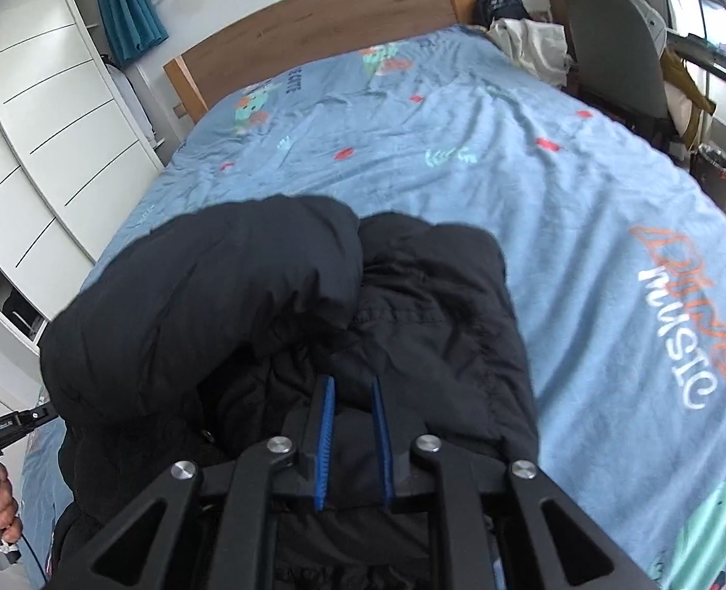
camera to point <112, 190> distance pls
Maybe 105.7 centimeters.
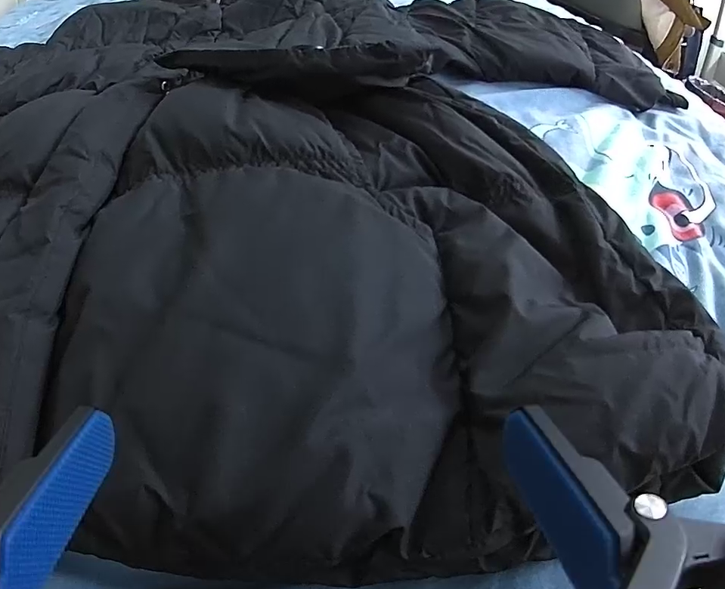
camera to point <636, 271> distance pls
Maybe 20.3 centimeters.
